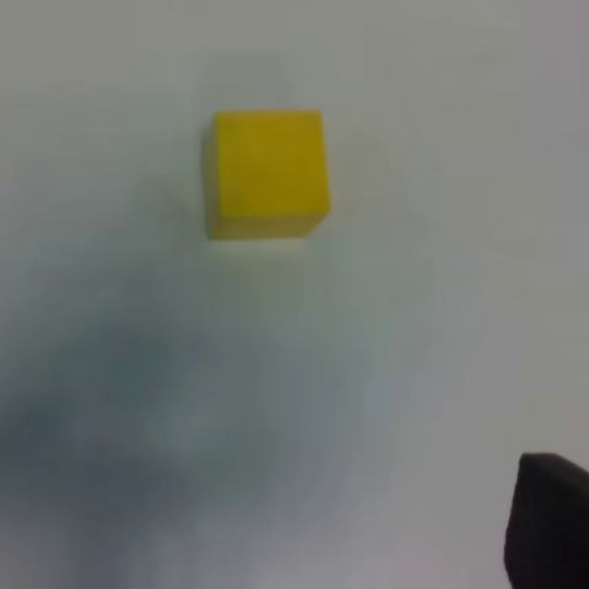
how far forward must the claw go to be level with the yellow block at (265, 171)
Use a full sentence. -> The axial distance from the jaws to the yellow block at (265, 171) is 14.4 centimeters.
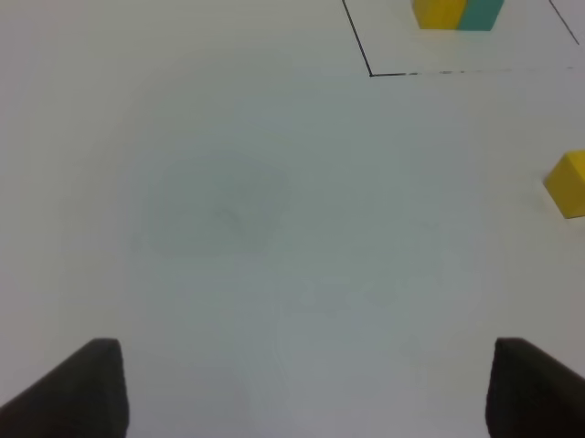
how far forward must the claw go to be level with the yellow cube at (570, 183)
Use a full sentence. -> The axial distance from the jaws to the yellow cube at (570, 183) is 30.3 centimeters.
